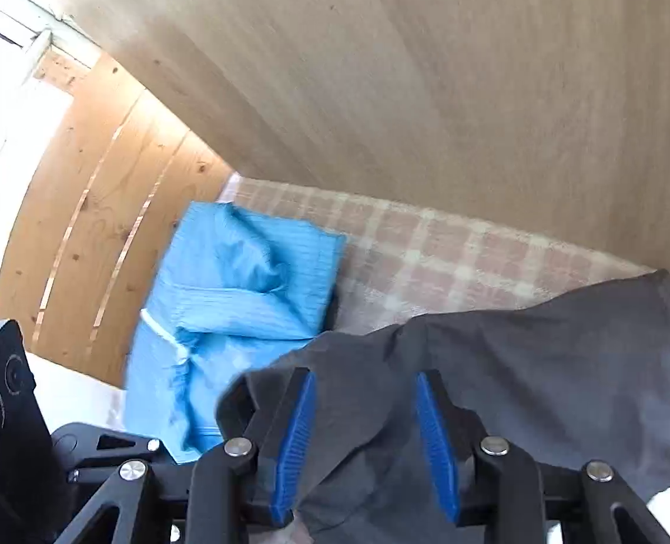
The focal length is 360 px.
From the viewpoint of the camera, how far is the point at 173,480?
70mm

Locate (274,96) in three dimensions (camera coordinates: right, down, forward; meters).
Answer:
(-0.050, -0.137, 0.258)

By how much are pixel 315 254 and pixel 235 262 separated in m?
0.07

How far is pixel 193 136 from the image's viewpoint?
45.6 cm

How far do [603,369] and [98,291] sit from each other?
21.99 inches

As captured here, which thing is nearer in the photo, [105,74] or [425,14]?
[425,14]

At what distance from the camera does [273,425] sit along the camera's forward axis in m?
0.09

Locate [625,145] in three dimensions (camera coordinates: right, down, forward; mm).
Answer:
(144, -67, 131)

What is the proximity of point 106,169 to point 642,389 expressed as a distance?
57.7cm

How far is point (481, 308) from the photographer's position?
0.24 m

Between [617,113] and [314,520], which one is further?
[314,520]

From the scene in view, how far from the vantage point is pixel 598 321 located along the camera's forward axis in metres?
0.18

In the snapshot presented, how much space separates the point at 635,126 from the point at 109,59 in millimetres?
527

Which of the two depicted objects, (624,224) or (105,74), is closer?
(624,224)

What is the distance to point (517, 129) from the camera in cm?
17.0

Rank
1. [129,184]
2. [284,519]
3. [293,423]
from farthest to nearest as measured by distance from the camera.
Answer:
[129,184]
[293,423]
[284,519]

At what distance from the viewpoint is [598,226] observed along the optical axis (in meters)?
0.19

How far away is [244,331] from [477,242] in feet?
0.66

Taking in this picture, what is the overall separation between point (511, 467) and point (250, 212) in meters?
0.31

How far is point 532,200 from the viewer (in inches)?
8.34

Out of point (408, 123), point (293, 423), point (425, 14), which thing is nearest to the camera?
point (293, 423)

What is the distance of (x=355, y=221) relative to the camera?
1.111 feet

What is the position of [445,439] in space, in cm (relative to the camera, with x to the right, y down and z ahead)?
(2.5, 3.9, 7.6)
